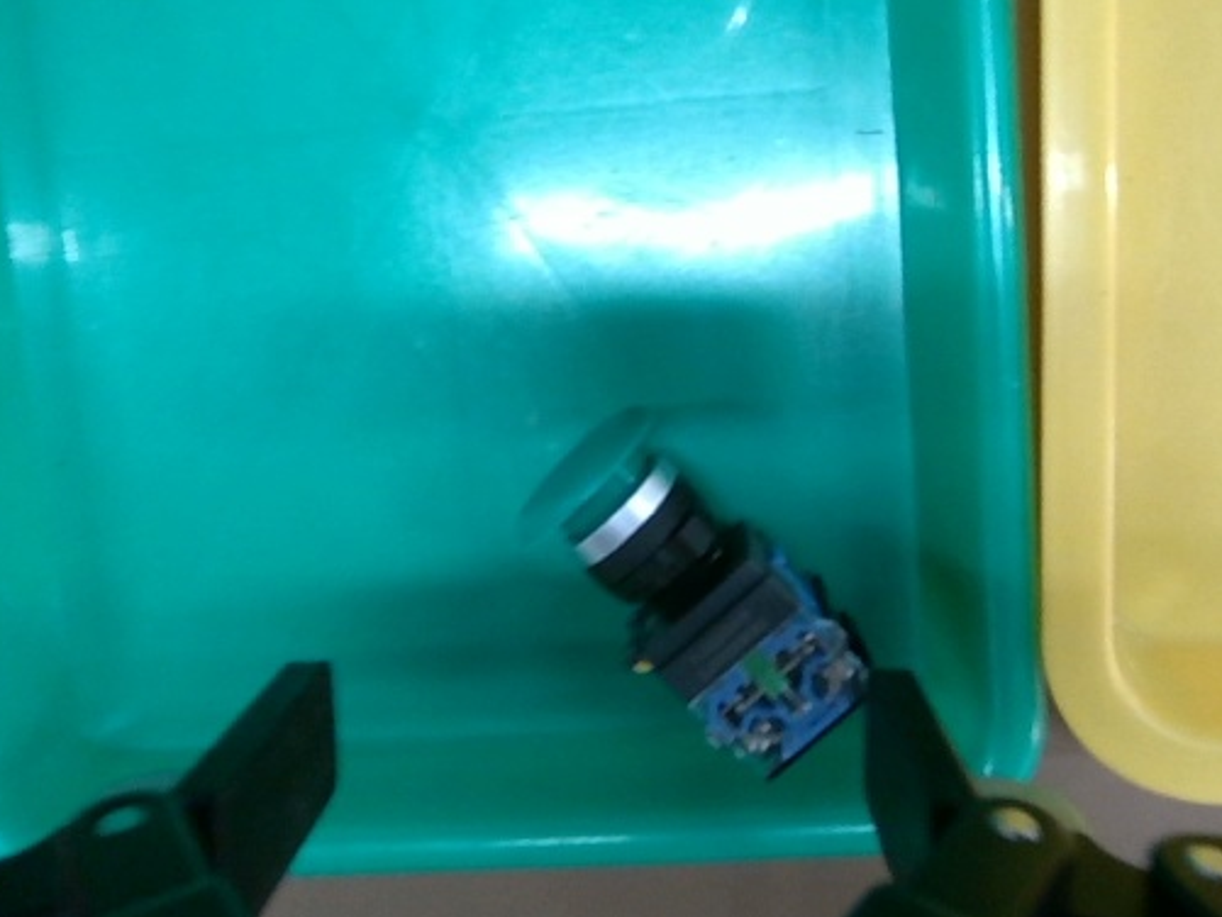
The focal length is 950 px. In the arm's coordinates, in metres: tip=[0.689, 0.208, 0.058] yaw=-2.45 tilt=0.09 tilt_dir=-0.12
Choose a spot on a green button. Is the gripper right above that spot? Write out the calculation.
Green button: pixel (703, 618)
Spot straight below the gripper: (631, 619)
Gap right in the picture ≈ 0.016 m
Gap up in the picture ≈ 0.004 m
Picture right, in the arm's axes = (cos(yaw), sin(yaw)) = (cos(-2.45), sin(-2.45)) = (-0.770, -0.638)
Picture up, in the arm's axes = (-sin(yaw), cos(yaw)) = (0.638, -0.770)
Move = gap right * picture right + gap up * picture up = 0.016 * (-0.770, -0.638) + 0.004 * (0.638, -0.770) = (-0.010, -0.013) m
Target = tip + move = (0.689, 0.208) + (-0.010, -0.013) = (0.679, 0.195) m
Length of the move = sqrt((-0.010)^2 + (-0.013)^2) = 0.016 m
Lined up (within 0.02 m)? 0.016 < 0.02, so yes
